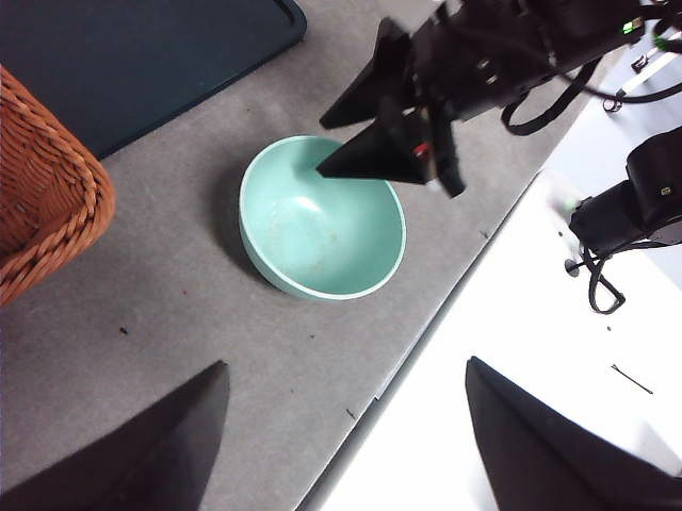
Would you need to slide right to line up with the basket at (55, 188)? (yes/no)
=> no
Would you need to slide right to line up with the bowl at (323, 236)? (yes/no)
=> no
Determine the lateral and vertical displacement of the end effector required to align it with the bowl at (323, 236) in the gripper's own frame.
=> You'd move 2.1 centimetres to the left and 4.5 centimetres down.
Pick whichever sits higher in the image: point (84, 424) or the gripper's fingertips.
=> In the image, the gripper's fingertips appear higher than point (84, 424).
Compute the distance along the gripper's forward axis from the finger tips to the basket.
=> 15.8 centimetres along the approach axis.
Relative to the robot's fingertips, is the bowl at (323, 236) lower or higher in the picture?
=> In the picture, the bowl at (323, 236) appears higher than the robot's fingertips.
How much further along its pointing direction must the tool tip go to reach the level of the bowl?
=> It's 24.7 centimetres.
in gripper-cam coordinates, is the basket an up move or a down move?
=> Shift up.
